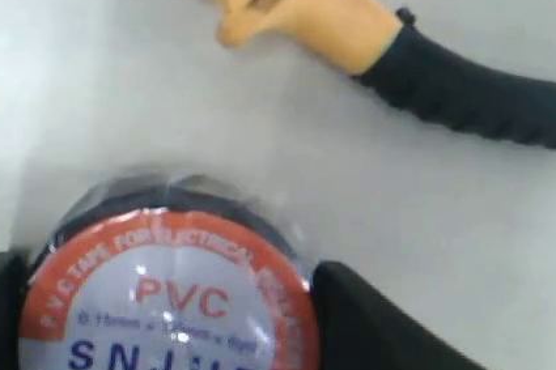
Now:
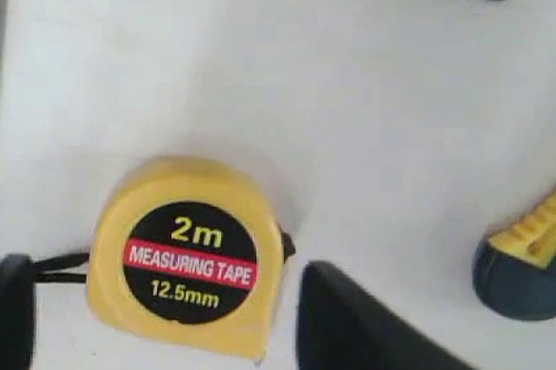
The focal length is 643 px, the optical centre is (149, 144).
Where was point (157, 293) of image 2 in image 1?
out of view
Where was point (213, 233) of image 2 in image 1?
out of view
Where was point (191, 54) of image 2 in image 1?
hidden
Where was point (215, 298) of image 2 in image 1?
out of view
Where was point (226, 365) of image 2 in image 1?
out of view
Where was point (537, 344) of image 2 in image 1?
out of view
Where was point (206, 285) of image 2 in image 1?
out of view
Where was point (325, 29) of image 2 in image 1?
[424, 243]
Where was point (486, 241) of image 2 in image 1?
out of view
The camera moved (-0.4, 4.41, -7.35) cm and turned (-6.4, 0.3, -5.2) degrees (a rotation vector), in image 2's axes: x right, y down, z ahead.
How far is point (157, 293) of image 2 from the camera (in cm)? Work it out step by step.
In image 1: out of view, so can't triangulate
Depth ~ 18.9 cm
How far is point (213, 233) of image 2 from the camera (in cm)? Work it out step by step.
In image 1: out of view, so can't triangulate
Depth ~ 18.5 cm
